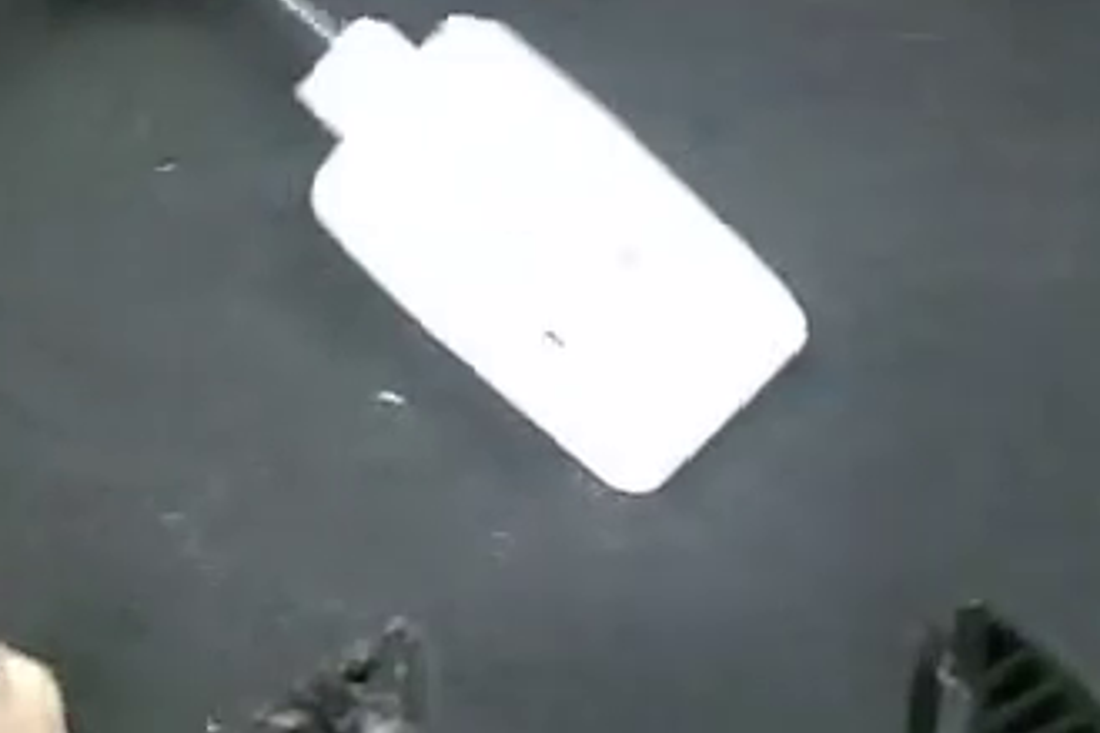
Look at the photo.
Could a parallel gripper set to 0.02 meters close around the smooth white oblong block?
Nope
How much does the smooth white oblong block measure along its longest side?
0.067 meters
